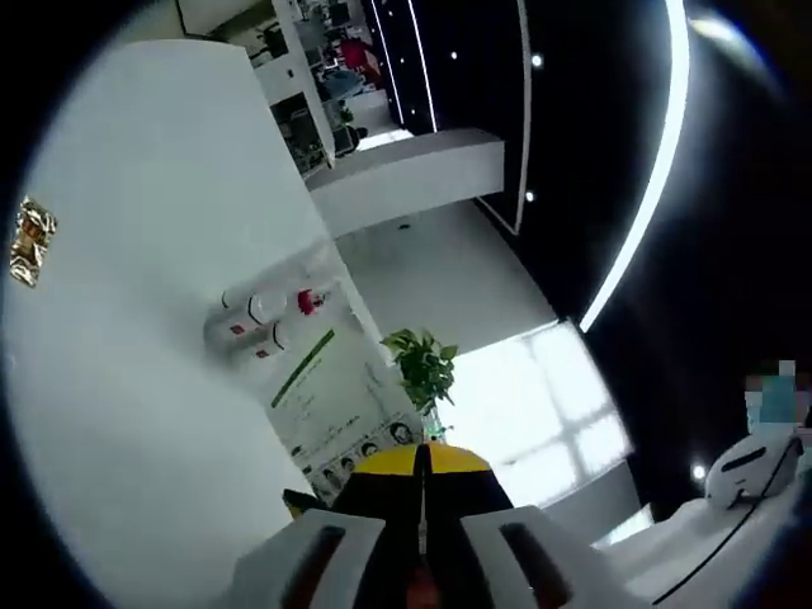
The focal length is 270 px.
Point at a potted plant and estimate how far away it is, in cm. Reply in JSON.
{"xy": [424, 362], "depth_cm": 105.9}
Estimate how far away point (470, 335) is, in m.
2.699
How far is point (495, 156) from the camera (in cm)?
246.3
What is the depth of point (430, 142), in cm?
247.1
